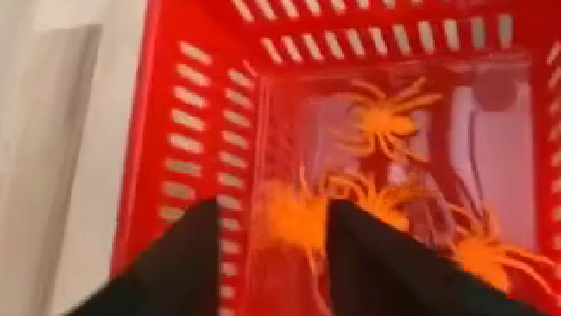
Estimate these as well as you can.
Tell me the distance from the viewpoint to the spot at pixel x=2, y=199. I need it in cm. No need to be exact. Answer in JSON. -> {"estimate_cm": 24}
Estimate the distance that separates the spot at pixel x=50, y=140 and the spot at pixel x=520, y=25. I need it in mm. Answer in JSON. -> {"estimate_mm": 185}
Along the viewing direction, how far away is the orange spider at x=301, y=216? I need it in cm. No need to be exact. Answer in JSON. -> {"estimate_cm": 18}
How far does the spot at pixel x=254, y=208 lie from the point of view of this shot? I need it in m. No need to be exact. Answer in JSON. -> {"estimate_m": 0.19}
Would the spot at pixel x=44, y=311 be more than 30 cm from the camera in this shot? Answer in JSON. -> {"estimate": false}
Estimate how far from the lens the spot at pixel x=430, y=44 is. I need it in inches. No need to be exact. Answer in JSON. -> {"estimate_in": 7}
